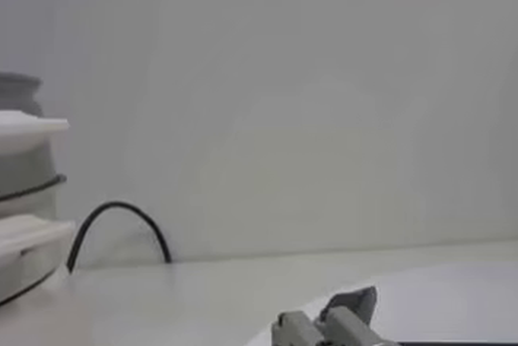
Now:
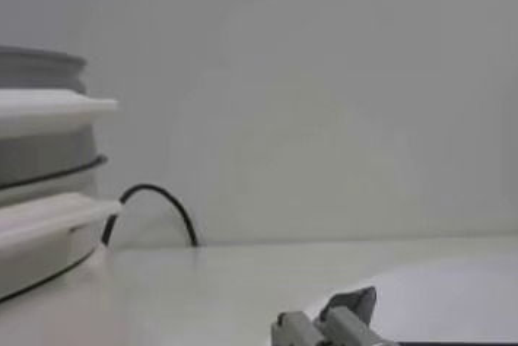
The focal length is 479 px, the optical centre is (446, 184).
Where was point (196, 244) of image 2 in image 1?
[169, 260]
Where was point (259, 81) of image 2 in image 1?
[230, 95]
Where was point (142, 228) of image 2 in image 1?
[112, 246]
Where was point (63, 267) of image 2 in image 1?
[16, 291]
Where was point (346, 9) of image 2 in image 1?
[316, 22]
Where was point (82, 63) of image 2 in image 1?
[36, 83]
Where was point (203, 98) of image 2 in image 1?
[174, 113]
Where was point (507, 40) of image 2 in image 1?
[477, 51]
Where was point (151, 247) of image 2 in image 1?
[123, 265]
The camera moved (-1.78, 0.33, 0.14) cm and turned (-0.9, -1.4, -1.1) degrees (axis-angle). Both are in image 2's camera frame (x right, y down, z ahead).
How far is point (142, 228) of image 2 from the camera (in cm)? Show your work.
Same point in image 1: (112, 246)
Lens distortion: small
Corrected for the turn = (112, 246) rotated by (0.9, 1.4, 1.1) degrees = (129, 231)
Parallax in x = 129 − 142 = -13 px
Pixels from centre = 129 − 446 = -317 px
Depth = (focal length × move right − pixels from centre × move ahead) / parallax = (479 × (-1.78) − (-317) × 0.14) / (-13) = (-852.62 − (-44.38)) / (-13) = -808.24 / (-13) = 62.2 cm
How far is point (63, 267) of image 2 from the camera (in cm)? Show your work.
Same point in image 1: (16, 291)
Lens distortion: small
Corrected for the turn = (16, 291) rotated by (0.9, 1.4, 1.1) degrees = (36, 273)
Parallax in x = 36 − 63 = -27 px
Pixels from centre = 36 − 446 = -410 px
Depth = (focal length × move right − pixels from centre × move ahead) / parallax = (479 × (-1.78) − (-410) × 0.14) / (-27) = (-852.62 − (-57.4)) / (-27) = -795.22 / (-27) = 29.5 cm
